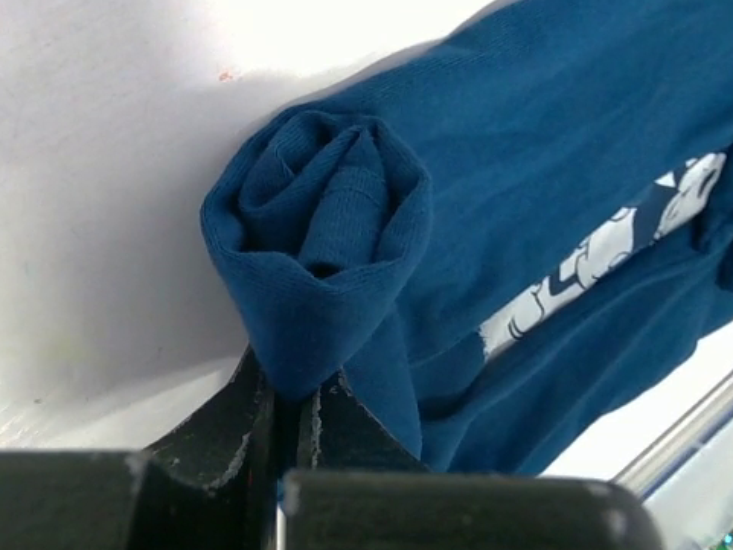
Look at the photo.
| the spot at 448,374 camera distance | 19.3 centimeters |
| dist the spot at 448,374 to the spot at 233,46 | 12.3 centimeters |
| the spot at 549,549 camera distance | 3.1 centimeters |
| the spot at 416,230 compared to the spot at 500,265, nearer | The spot at 416,230 |
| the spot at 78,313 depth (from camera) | 11.7 centimeters |
